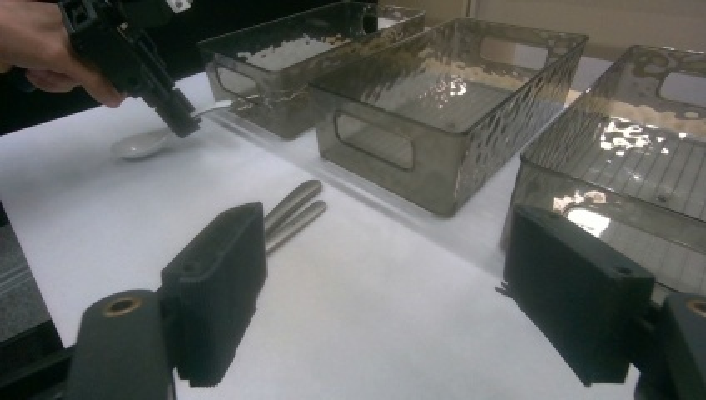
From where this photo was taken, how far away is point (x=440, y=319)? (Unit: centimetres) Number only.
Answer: 22.0
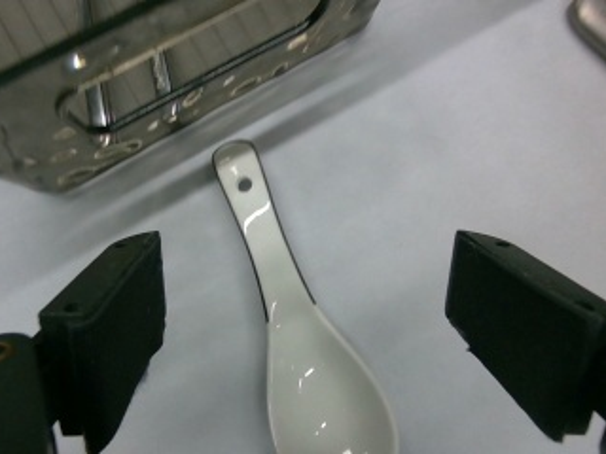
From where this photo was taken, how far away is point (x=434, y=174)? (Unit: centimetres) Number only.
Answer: 17.1
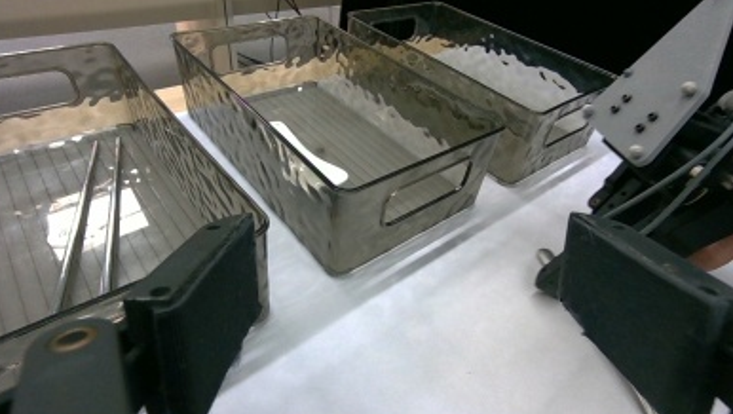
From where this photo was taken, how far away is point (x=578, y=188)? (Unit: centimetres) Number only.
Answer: 38.4
